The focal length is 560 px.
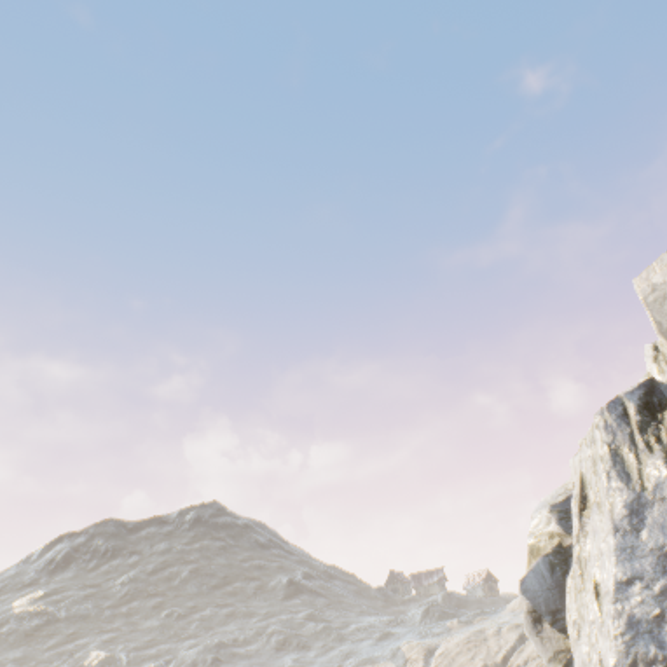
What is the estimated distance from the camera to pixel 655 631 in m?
16.2

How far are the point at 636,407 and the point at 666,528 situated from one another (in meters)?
4.58

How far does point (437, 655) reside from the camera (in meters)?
58.7

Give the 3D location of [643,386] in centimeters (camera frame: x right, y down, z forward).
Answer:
(1198, 206, 2069)

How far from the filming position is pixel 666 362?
2088 cm

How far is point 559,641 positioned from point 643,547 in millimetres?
13235

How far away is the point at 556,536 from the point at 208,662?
60.7m

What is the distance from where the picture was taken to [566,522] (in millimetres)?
25095

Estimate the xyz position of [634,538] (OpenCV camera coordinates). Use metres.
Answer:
(9.69, 6.56, 17.28)

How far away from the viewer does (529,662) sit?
47.0 meters

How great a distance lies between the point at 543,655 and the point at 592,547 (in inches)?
484

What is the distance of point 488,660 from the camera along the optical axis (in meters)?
52.8

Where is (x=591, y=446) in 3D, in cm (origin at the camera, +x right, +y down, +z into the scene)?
(1035, 450, 2165)

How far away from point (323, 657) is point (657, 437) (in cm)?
6545

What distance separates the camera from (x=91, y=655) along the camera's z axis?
77.1 m

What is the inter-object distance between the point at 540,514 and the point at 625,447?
950 cm

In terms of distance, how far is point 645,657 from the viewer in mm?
16247

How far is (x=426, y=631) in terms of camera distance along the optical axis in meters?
74.1
